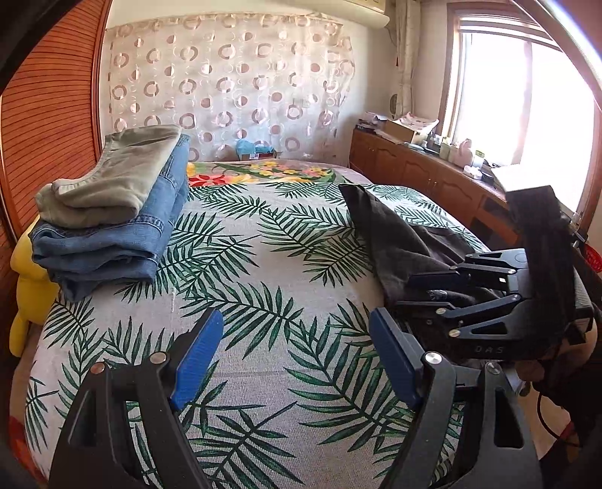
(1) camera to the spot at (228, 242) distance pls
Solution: 261 mm
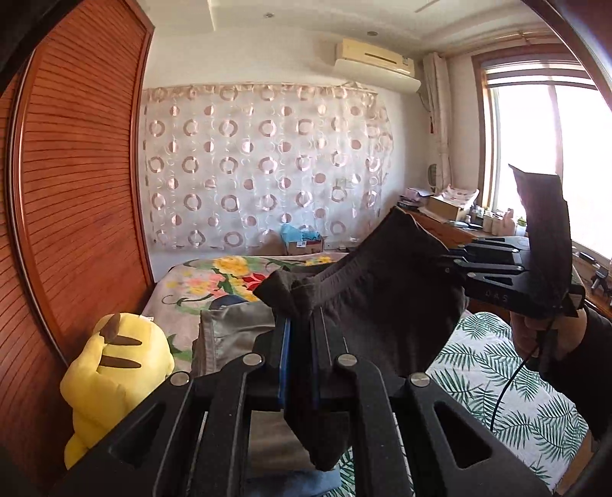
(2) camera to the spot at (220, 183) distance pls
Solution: 1720 mm
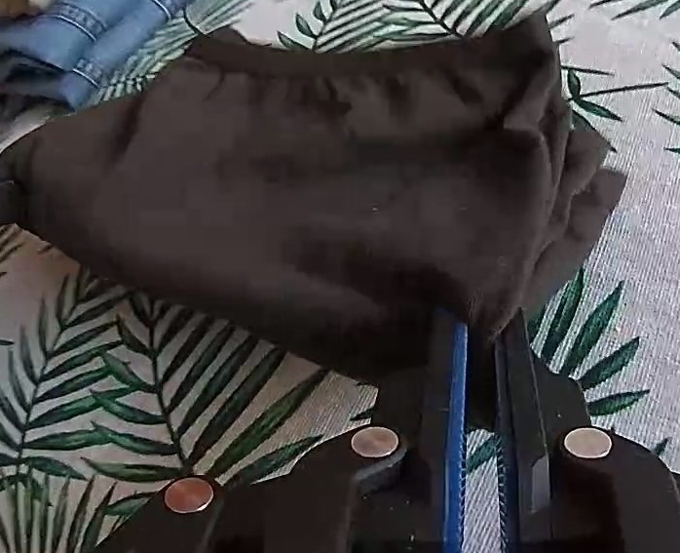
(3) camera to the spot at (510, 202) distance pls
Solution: 151 mm
